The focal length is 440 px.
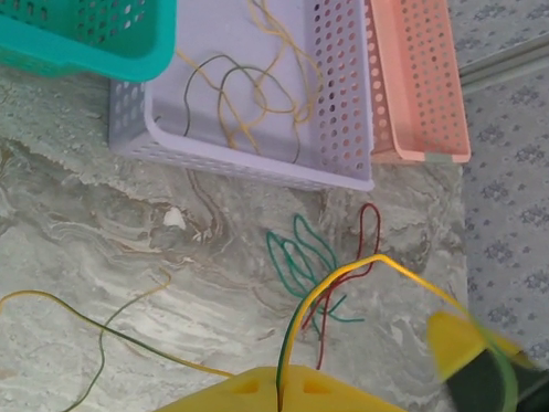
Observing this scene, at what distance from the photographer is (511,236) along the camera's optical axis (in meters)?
0.783

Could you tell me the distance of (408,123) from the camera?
0.675m

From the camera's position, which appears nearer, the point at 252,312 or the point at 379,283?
the point at 252,312

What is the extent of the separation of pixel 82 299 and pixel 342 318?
11.89 inches

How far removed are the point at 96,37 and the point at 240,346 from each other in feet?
0.918

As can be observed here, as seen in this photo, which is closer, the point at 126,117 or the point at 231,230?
the point at 126,117

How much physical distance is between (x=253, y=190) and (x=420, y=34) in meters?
0.413

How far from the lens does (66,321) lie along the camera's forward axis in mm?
299

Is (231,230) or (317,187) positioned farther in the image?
(317,187)

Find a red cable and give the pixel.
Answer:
[379, 228]

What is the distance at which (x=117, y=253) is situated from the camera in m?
0.333

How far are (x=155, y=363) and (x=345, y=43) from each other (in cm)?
38.0

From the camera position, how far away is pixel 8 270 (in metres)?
0.280

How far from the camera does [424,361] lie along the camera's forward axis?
0.615 m

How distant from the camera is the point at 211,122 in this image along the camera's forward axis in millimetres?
413

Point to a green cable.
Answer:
[298,255]

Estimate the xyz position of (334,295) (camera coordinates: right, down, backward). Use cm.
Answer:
(6.9, 10.4, -50.1)

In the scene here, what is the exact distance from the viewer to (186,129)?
0.392 m

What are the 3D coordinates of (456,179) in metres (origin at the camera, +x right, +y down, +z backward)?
(0.327, -0.047, -0.781)

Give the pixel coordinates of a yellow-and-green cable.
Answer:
(349,267)
